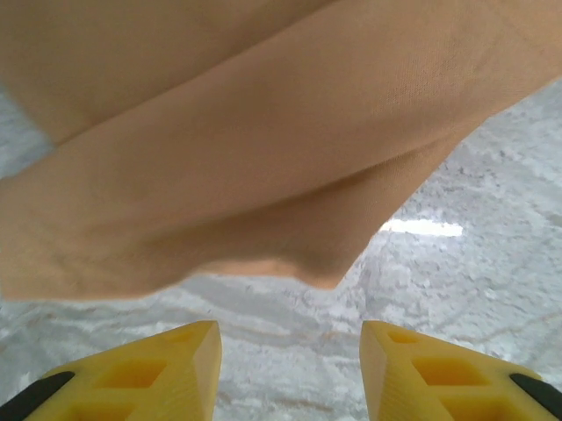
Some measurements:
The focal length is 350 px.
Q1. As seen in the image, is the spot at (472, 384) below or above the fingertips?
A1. Below.

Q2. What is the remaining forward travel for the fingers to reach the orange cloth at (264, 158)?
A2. 3.2 cm.

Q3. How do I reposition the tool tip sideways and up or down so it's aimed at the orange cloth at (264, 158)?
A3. Left: 0.8 cm and up: 4.1 cm.

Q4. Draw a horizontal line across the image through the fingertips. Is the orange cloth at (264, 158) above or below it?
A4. Above.

